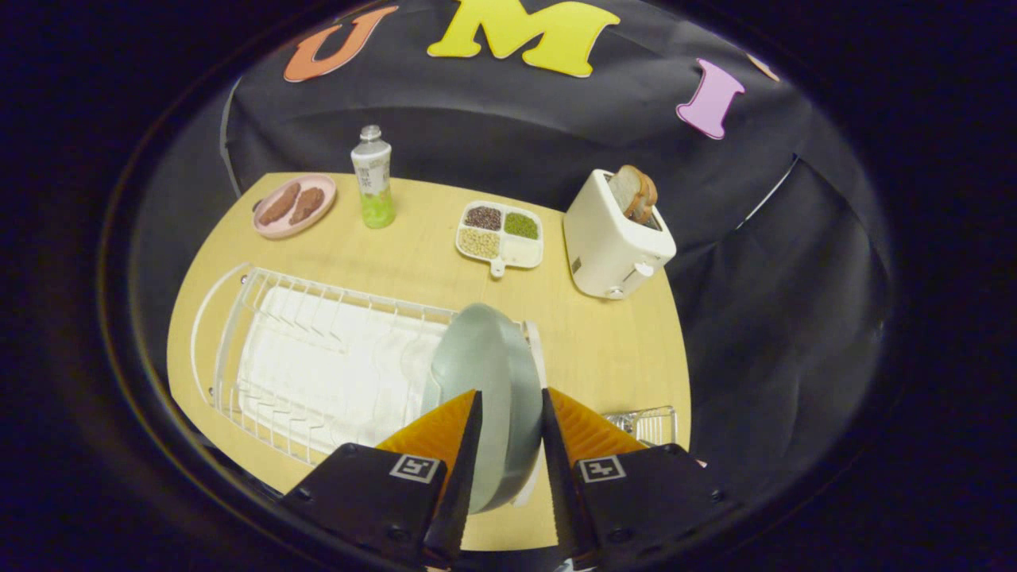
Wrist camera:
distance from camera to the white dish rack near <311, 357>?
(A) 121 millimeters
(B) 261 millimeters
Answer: B
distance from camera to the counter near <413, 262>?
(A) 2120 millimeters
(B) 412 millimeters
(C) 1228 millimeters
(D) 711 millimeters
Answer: B
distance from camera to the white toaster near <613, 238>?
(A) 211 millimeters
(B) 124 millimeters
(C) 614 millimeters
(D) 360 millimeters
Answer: D
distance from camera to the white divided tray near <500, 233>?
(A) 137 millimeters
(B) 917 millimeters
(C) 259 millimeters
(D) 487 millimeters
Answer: D
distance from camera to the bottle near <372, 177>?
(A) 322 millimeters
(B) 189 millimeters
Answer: A
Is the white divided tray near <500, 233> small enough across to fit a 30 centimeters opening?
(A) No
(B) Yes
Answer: B
